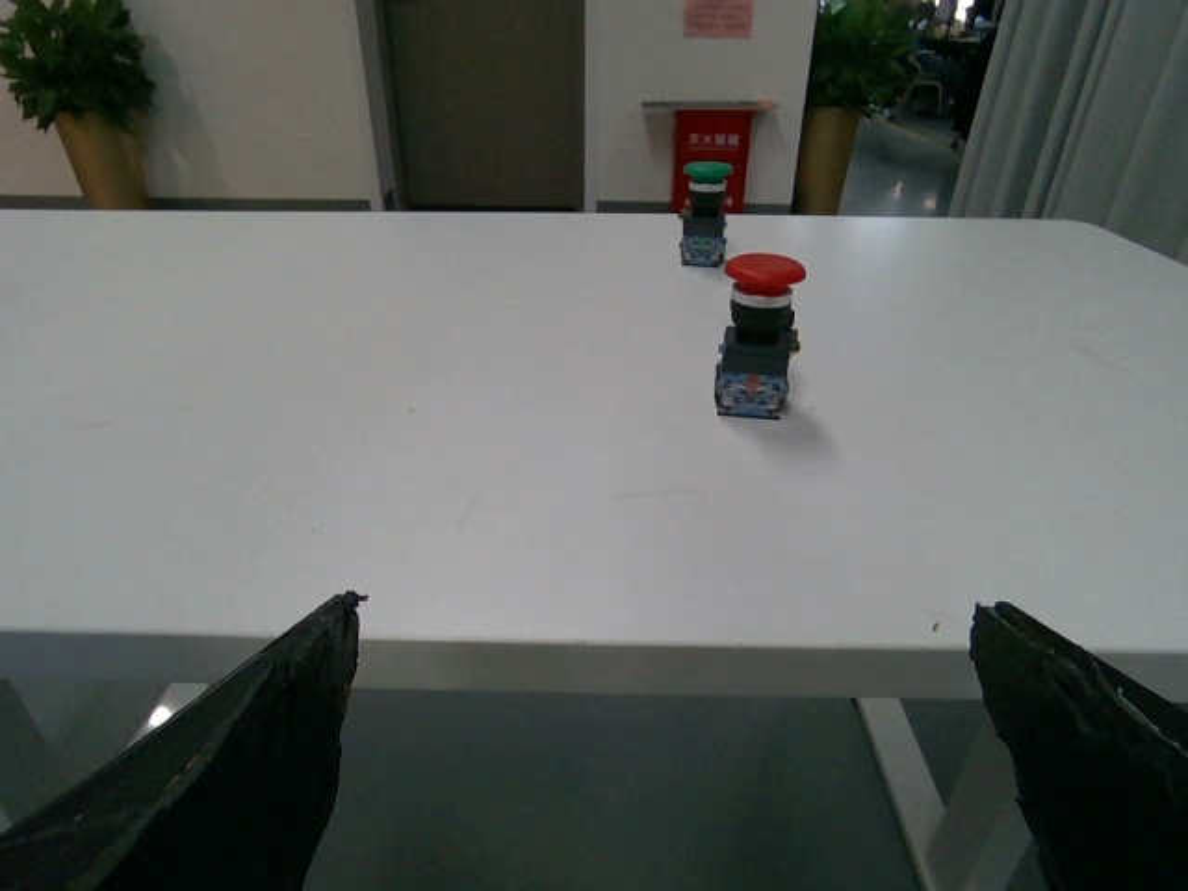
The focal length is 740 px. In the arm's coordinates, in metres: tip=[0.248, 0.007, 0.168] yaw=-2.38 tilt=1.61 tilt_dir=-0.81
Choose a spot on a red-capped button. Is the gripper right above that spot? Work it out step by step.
Red-capped button: pixel (758, 336)
Spot straight below the gripper: below the picture
Error right in the picture ~ 0.067 m
Error up in the picture ~ 0.257 m
Picture right, in the arm's axes = (cos(yaw), sin(yaw)) = (cos(-2.38), sin(-2.38)) = (-0.724, -0.690)
Picture up, in the arm's axes = (-sin(yaw), cos(yaw)) = (0.690, -0.724)
Move = error right * picture right + error up * picture up = 0.067 * (-0.724, -0.690) + 0.257 * (0.690, -0.724) = (0.129, -0.232) m
Goal = tip + move = (0.248, 0.007) + (0.129, -0.232) = (0.377, -0.225) m
Length of the move = sqrt(0.129**2 + (-0.232)**2) = 0.265 m
Lined up (within 0.02 m)? 0.265 >= 0.02, so no
